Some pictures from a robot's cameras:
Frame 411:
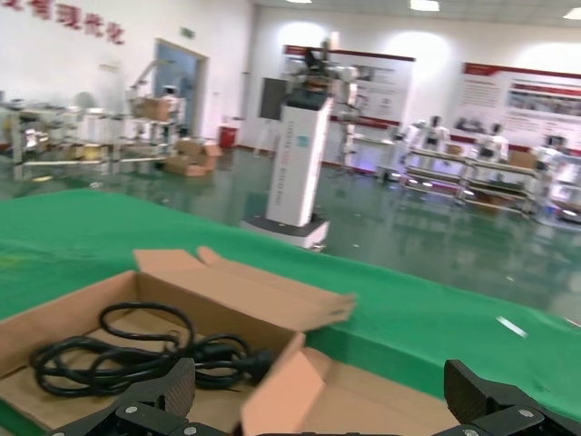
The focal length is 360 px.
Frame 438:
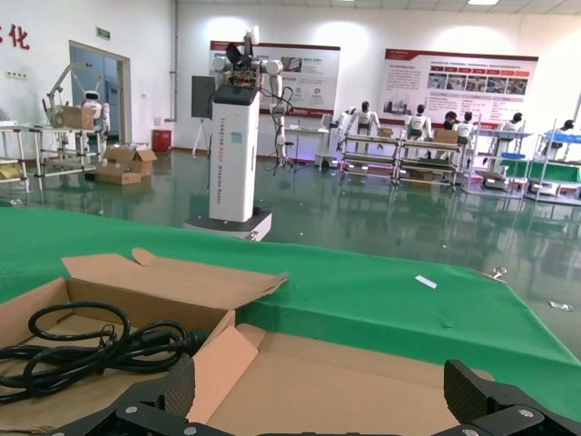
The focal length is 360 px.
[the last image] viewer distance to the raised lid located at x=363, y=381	40 centimetres.
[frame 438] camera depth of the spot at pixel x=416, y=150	590 centimetres.
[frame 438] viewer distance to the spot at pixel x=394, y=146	597 centimetres.
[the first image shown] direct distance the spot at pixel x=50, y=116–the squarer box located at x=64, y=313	454 centimetres.
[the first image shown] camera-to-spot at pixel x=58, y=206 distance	79 centimetres.
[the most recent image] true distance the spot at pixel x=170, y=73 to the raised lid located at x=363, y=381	746 centimetres.
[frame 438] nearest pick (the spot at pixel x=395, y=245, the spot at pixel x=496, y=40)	The spot at pixel x=395, y=245.
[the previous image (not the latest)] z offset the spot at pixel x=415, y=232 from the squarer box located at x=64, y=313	345 centimetres.
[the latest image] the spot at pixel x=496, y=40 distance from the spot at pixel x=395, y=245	472 centimetres.
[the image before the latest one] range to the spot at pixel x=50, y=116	396 centimetres.
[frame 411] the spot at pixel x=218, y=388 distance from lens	36 centimetres.
